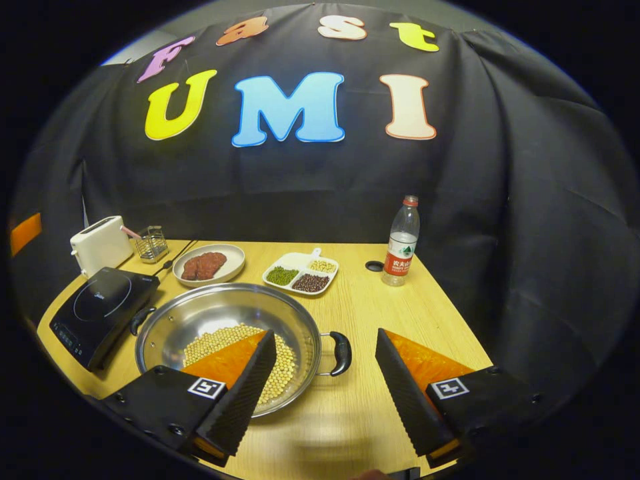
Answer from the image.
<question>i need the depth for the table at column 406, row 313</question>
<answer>Depth: 38.7 centimetres.</answer>
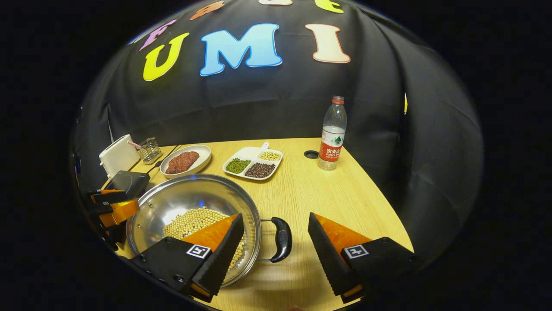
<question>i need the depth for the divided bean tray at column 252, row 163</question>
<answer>Depth: 41.8 centimetres.</answer>
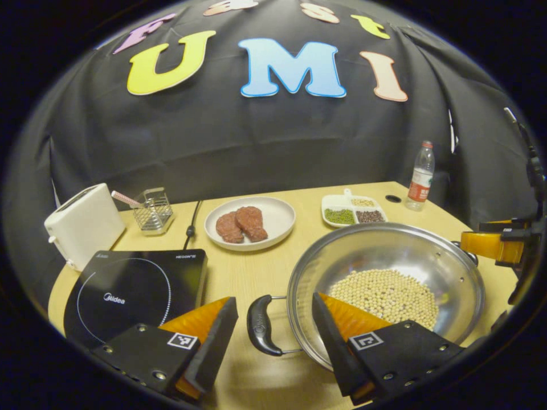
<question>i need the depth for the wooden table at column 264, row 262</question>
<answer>Depth: 31.9 centimetres.</answer>
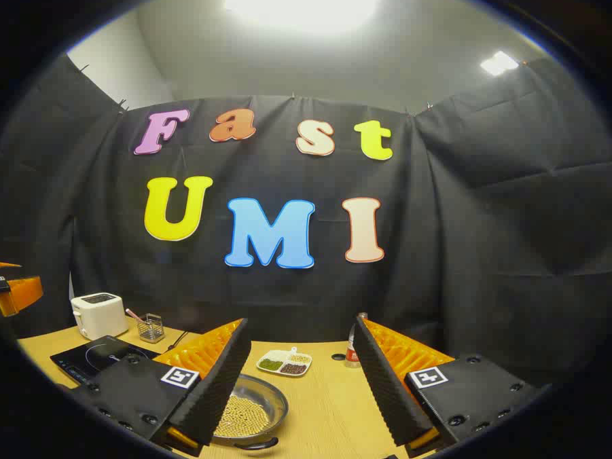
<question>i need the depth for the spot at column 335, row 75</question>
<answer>Depth: 180.0 centimetres.</answer>
